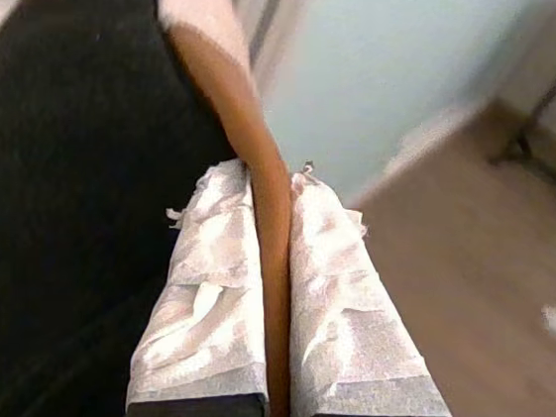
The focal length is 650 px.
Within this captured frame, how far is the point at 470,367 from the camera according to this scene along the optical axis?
1.523m

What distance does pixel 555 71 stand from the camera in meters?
2.273

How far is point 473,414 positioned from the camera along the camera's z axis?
1.428 metres

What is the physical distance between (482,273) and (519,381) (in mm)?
327

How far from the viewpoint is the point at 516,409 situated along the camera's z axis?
57.87 inches

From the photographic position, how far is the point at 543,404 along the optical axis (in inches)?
58.92

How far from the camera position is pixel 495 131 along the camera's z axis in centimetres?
237.6

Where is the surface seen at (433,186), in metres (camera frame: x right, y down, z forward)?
(0.457, -0.068, 2.007)

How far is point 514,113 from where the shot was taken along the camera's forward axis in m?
2.416

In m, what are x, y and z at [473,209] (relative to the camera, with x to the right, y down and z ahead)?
(0.565, 0.001, 1.978)

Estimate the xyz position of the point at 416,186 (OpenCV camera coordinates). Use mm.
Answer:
(402, -68, 1979)

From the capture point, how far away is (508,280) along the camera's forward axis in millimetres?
1778

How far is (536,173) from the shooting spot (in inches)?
88.37
